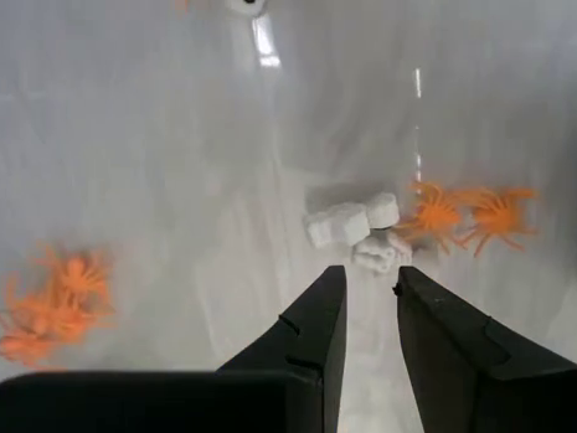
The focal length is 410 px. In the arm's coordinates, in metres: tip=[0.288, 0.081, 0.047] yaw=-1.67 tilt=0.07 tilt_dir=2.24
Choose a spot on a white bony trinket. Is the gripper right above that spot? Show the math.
White bony trinket: pixel (384, 209)
Spot straight below the gripper: (375, 229)
Error right in the image: about 0.002 m
Error up in the image: about 0.006 m
Image right, in the arm's axes = (cos(yaw), sin(yaw)) = (cos(-1.67), sin(-1.67)) = (-0.099, -0.995)
Image up, in the arm's axes = (-sin(yaw), cos(yaw)) = (0.995, -0.099)
Move = error right * image right + error up * image up = 0.002 * (-0.099, -0.995) + 0.006 * (0.995, -0.099) = (0.006, -0.003) m
New position = tip + move = (0.288, 0.081) + (0.006, -0.003) = (0.294, 0.078) m
Length of the move = sqrt(0.006^2 + (-0.003)^2) = 0.007 m
Lined up (within 0.02 m)? 0.007 < 0.02, so yes
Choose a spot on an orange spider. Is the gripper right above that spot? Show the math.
Orange spider: pixel (496, 209)
Spot straight below the gripper: (375, 229)
Error right in the image: about 0.048 m
Error up in the image: about 0.001 m
Image right, in the arm's axes = (cos(yaw), sin(yaw)) = (cos(-1.67), sin(-1.67)) = (-0.099, -0.995)
Image up, in the arm's axes = (-sin(yaw), cos(yaw)) = (0.995, -0.099)
Move = error right * image right + error up * image up = 0.048 * (-0.099, -0.995) + 0.001 * (0.995, -0.099) = (-0.004, -0.048) m
New position = tip + move = (0.288, 0.081) + (-0.004, -0.048) = (0.284, 0.033) m
Length of the move = sqrt((-0.004)^2 + (-0.048)^2) = 0.048 m
Lined up (within 0.02 m)? 0.048 >= 0.02, so no
